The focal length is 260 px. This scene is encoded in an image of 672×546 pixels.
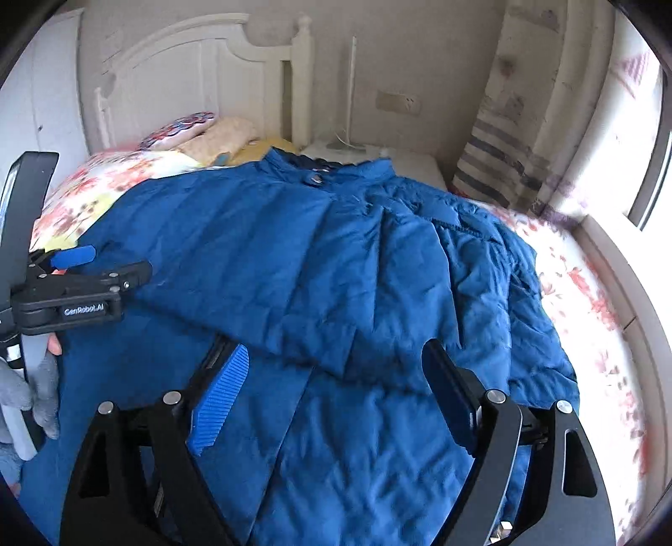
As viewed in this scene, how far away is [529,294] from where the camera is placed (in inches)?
6.70

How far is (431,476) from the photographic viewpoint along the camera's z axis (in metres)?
0.100

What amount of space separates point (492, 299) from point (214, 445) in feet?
0.602

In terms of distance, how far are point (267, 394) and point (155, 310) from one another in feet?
0.365

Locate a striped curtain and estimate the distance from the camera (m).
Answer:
[504,160], 0.579 m

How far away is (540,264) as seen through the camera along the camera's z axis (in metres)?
0.264

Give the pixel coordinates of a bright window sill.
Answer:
[622,269]

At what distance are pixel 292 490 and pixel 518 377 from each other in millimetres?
155

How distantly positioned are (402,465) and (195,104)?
139.2cm

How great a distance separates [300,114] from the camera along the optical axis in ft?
2.916

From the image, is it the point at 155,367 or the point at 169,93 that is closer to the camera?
the point at 155,367

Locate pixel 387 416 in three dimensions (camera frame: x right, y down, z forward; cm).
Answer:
(2.7, 7.5, 12.5)

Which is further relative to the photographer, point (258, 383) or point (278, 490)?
point (258, 383)

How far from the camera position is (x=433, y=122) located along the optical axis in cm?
84.5

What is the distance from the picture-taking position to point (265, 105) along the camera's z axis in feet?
2.893

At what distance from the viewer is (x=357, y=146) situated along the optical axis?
93.2cm

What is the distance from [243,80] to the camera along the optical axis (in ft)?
2.639

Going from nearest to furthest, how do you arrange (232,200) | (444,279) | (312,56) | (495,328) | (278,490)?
(278,490) < (495,328) < (444,279) < (232,200) < (312,56)

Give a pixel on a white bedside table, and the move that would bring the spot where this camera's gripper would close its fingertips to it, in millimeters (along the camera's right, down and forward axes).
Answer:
(418, 168), offset (281, -421, 696)

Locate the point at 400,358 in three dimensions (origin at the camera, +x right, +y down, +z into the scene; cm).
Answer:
(3.3, 4.3, 13.0)
